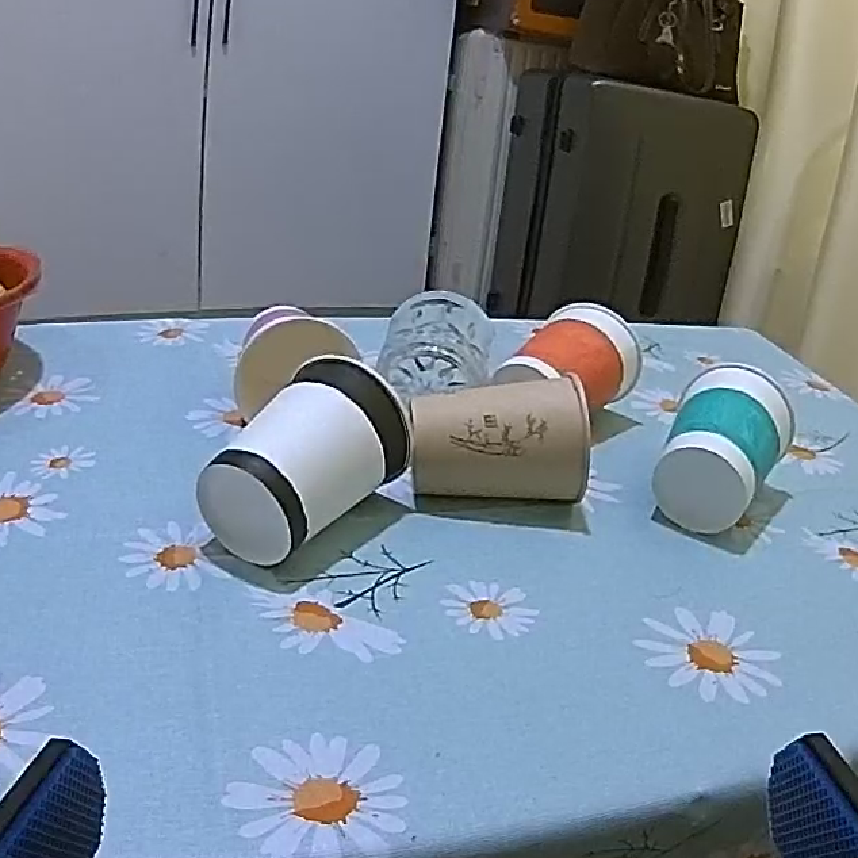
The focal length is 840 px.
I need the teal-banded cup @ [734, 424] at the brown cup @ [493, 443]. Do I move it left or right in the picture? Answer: Left.
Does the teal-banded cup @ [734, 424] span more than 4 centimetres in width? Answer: Yes.
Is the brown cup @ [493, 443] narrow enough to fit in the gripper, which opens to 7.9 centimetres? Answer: Yes.
